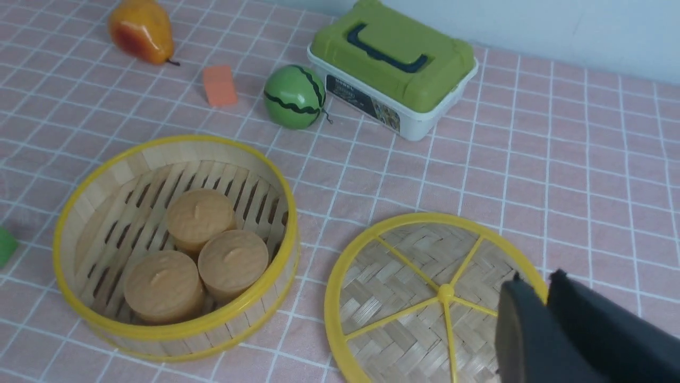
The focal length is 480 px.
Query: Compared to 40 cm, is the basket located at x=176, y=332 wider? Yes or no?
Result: no
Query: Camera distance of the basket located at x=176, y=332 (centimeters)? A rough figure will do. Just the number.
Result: 36
